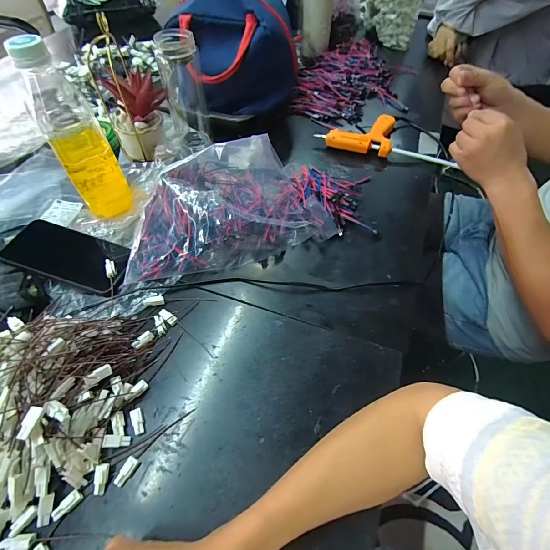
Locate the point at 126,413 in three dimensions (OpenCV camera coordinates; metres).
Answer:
(-0.157, 0.146, 0.340)

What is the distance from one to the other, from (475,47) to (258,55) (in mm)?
888

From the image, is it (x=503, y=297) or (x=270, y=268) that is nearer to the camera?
(x=270, y=268)

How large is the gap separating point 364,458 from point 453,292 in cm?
49.2

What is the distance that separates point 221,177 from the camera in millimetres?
513

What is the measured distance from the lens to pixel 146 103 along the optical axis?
1.814 ft

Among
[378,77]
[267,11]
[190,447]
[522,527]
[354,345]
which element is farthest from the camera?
[378,77]

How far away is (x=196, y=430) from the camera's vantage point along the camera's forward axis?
33.6cm

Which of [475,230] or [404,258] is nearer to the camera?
[404,258]

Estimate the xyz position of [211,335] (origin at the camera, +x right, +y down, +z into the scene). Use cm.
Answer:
(-7.9, 7.6, 40.0)

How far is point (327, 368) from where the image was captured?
36.9cm

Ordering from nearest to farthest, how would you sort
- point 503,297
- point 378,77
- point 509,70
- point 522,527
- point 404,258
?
point 522,527, point 404,258, point 503,297, point 378,77, point 509,70

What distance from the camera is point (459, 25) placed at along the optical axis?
883mm

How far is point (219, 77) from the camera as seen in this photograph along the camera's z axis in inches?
21.85

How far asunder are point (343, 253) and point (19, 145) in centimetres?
64.8

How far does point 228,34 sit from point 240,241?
1.257ft

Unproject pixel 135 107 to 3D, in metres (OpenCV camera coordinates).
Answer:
(-0.236, -0.284, 0.546)

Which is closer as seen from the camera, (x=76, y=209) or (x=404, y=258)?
(x=404, y=258)

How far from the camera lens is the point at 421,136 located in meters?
0.65

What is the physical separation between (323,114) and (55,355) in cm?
65.0

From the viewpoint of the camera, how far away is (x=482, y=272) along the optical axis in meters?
0.62

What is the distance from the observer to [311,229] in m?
0.47

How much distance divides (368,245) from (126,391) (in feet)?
1.20
